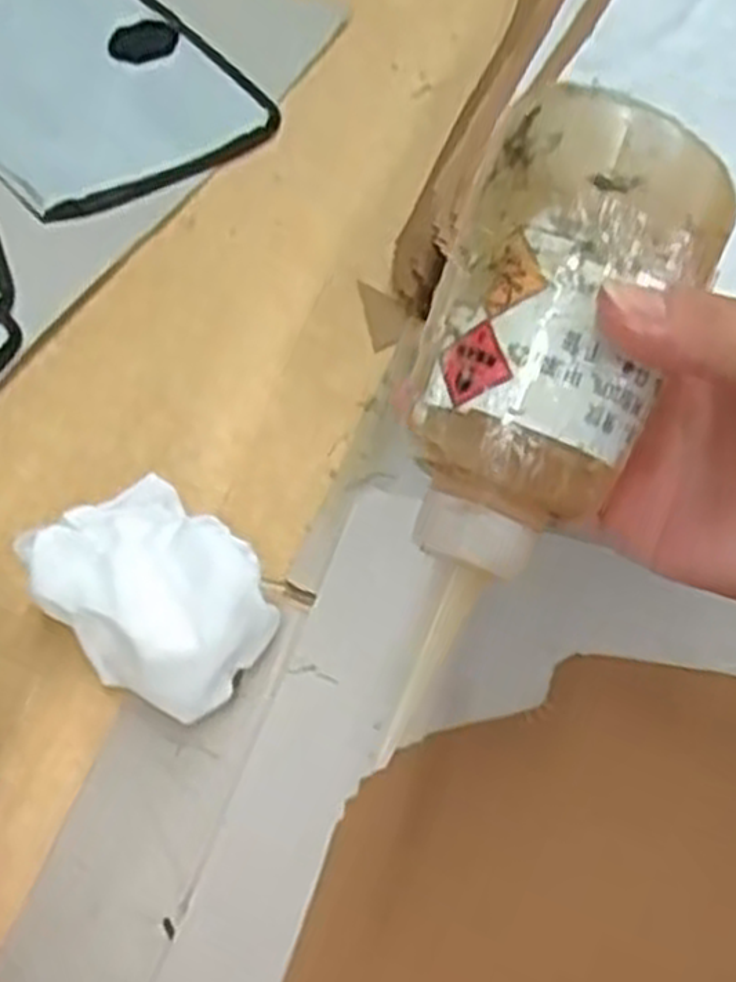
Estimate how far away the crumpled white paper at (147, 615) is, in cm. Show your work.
Edge pixels: (68, 509), (228, 700)
True size ≈ 9.1 cm
Size in pixels = sqrt((228 - 68)^2 + (700 - 509)^2) = 249 px
Focal length ≈ 1080 px
Depth = focal length * true size / size in pixels = 1080 * 9.1 / 249 = 39.5 cm
